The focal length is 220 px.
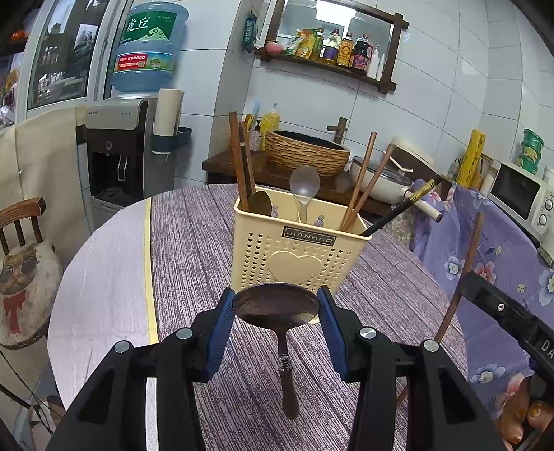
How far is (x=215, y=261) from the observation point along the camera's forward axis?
0.353m

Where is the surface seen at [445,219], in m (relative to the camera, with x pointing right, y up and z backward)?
(0.730, 0.033, -0.754)

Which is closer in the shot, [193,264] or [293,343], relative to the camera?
[293,343]

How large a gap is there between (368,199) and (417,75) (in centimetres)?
87.9

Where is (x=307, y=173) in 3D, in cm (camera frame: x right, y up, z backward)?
(3.5, 5.9, -24.6)

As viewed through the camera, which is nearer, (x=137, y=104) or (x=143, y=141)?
(x=137, y=104)

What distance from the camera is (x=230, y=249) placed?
38.5 cm

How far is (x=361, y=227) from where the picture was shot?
0.238 m

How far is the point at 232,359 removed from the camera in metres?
0.217

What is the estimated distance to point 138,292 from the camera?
0.256 m

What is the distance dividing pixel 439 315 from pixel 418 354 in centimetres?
41.5

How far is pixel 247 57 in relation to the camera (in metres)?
0.874

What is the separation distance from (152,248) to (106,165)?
25.14 inches

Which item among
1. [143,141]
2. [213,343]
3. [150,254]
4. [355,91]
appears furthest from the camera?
[355,91]

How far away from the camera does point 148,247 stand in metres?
0.335

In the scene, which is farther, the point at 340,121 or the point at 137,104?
the point at 340,121

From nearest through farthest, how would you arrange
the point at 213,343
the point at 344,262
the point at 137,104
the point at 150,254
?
1. the point at 213,343
2. the point at 344,262
3. the point at 150,254
4. the point at 137,104

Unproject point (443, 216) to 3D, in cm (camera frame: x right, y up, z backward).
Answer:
(72.4, 4.9, -75.5)

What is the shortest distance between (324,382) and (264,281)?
0.146 meters

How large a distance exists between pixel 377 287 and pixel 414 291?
10.5cm

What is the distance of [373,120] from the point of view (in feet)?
3.425

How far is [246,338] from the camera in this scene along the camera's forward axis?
0.245 metres

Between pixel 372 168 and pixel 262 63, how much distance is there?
82.5 centimetres
